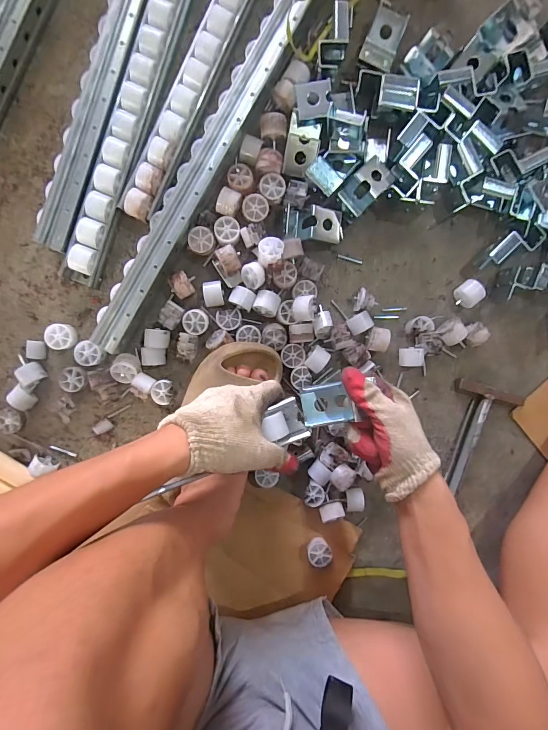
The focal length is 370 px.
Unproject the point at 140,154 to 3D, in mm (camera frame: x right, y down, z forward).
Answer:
(-176, -277, 486)

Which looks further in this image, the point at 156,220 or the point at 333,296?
the point at 333,296

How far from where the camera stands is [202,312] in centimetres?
50.6

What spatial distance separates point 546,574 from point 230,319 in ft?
1.768

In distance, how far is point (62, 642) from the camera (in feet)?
0.543

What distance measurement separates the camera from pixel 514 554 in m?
0.510

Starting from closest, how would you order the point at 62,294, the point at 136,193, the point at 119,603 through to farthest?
the point at 119,603, the point at 136,193, the point at 62,294

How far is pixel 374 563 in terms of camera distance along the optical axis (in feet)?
1.876

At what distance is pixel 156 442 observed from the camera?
30.6cm

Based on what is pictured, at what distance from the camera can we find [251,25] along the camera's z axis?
50.2 cm

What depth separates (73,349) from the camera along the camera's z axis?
0.506 m

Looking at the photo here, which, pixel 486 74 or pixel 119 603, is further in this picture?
pixel 486 74

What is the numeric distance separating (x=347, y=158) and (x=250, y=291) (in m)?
0.236

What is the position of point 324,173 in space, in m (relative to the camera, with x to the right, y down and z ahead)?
(0.067, -0.255, 0.491)

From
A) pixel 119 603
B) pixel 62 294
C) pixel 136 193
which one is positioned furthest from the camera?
pixel 62 294

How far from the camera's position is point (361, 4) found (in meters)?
0.504

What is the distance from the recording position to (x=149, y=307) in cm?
52.3

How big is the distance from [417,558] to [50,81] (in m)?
0.729

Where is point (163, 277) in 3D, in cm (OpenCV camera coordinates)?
(-15.7, -12.4, 52.3)

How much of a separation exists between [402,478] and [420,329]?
0.252 m

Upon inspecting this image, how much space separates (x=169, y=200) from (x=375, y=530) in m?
0.564

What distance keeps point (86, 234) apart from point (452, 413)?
0.578 metres
